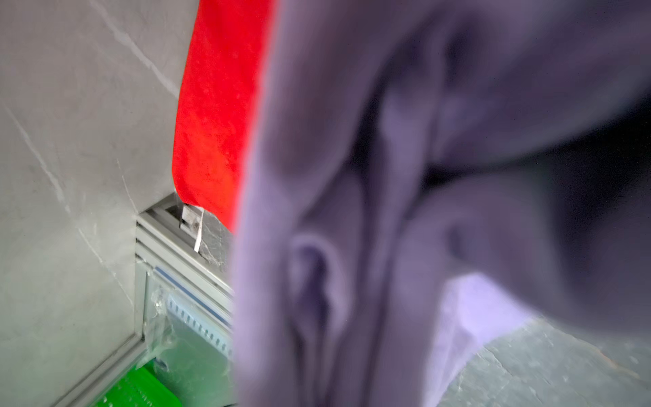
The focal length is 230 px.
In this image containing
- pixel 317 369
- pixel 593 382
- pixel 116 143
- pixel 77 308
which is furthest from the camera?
pixel 77 308

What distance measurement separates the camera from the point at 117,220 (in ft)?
0.883

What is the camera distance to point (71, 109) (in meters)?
0.177

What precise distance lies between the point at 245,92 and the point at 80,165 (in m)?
0.179

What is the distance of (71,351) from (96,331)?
29mm

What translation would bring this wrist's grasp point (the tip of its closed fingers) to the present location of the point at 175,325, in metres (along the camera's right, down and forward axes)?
(-0.231, 0.139, 0.256)

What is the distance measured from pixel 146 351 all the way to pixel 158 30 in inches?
18.96

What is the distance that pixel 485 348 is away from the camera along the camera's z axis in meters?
0.184

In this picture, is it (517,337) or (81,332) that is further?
(81,332)

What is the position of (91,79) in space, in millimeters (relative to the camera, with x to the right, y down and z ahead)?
(-184, -83, 178)

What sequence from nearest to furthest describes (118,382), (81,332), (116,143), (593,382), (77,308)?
(593,382) → (116,143) → (77,308) → (81,332) → (118,382)

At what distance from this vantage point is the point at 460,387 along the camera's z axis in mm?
207

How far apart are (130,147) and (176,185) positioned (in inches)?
3.55

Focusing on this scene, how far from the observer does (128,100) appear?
20.9 centimetres

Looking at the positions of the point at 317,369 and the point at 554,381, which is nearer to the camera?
the point at 317,369

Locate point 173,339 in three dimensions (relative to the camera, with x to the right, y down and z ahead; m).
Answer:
(-0.247, 0.220, 0.367)

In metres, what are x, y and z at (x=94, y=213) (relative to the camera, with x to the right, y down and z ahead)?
(-0.244, 0.020, 0.240)

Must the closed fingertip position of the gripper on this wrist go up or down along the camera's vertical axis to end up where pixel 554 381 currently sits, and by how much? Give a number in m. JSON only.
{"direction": "down", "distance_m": 0.084}

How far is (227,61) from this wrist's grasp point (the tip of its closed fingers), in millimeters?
154

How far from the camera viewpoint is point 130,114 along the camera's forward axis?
217mm

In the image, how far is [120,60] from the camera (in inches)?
7.34

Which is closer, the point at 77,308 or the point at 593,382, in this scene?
the point at 593,382

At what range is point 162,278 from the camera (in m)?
0.317

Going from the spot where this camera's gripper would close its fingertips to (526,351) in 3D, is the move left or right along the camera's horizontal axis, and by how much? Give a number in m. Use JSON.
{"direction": "right", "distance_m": 0.154}

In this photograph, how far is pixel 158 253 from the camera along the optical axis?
0.303 m

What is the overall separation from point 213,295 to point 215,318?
0.118 feet

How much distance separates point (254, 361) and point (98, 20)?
23.6cm
